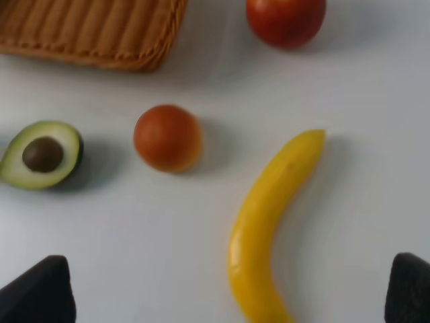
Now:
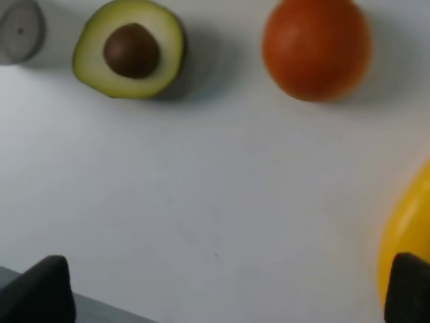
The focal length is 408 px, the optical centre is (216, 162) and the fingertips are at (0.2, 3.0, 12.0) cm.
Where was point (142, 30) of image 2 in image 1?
[50, 139]
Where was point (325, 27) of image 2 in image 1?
[167, 121]
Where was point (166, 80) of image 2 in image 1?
[68, 171]
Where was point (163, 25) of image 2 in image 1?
[66, 135]
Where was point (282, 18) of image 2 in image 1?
[143, 120]
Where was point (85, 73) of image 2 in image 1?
[8, 175]
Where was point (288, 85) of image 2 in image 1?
[152, 161]
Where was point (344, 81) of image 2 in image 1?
[185, 153]
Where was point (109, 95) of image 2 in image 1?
[25, 188]
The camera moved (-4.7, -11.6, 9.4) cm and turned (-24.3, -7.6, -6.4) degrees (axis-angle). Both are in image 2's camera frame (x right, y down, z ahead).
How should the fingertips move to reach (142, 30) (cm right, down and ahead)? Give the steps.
Match in image 1: (50, 139)
Lens distortion: small
With the camera's turn undone = (50, 139) rotated by (24.3, 7.6, 6.4) degrees = (108, -63)
Disparity in y = -63 - 30 = -93 px
Pixels from centre = -63 - 162 = -225 px
Depth = (focal length * move down - pixels from centre * move ahead) / disparity = (408 * (-11.6) - (-225) * 9.4) / (-93) = (-4732.8 - (-2115)) / (-93) = -2617.8 / (-93) = 28.1 cm
Right of the camera = (x - centre x) * depth / focal length = (142 - 216) * 28.1 / 408 = -5.1 cm
Down from the camera = (y - centre y) * depth / focal length = (30 - 162) * 28.1 / 408 = -9.1 cm
From the fingertips = (right, down, depth) - fingertips = (-5.1, -9.1, 28.1) - (0.2, 3.0, 12.0) = (-5.3, -12.1, 16.1) cm
Between the fingers? no
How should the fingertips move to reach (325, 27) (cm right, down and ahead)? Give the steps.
Match in image 1: (167, 121)
Lens distortion: small
With the camera's turn undone = (167, 121) rotated by (24.3, 7.6, 6.4) degrees = (235, -76)
Disparity in y = -76 - 27 = -103 px
Pixels from centre = -76 - 162 = -238 px
Depth = (focal length * move down - pixels from centre * move ahead) / disparity = (408 * (-11.6) - (-238) * 9.4) / (-103) = (-4732.8 - (-2237.2)) / (-103) = -2495.6 / (-103) = 24.2 cm
Right of the camera = (x - centre x) * depth / focal length = (325 - 216) * 24.2 / 408 = 6.5 cm
Down from the camera = (y - centre y) * depth / focal length = (27 - 162) * 24.2 / 408 = -8.0 cm
From the fingertips = (right, down, depth) - fingertips = (6.5, -8.0, 24.2) - (0.2, 3.0, 12.0) = (6.3, -11.0, 12.2) cm
Between the fingers? no
